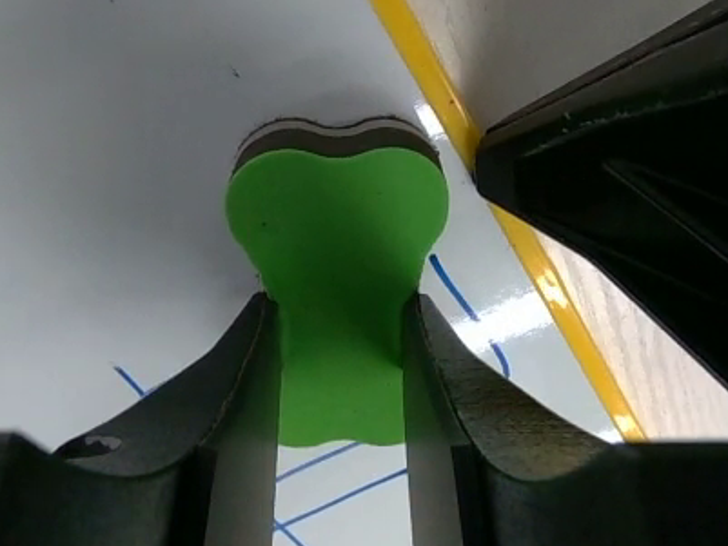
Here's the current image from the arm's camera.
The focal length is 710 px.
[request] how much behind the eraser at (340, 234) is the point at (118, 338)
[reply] 33 millimetres
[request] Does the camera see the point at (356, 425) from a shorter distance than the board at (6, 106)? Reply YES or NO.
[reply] NO
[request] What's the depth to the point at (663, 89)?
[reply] 89 millimetres
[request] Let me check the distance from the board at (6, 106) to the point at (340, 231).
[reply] 68 millimetres
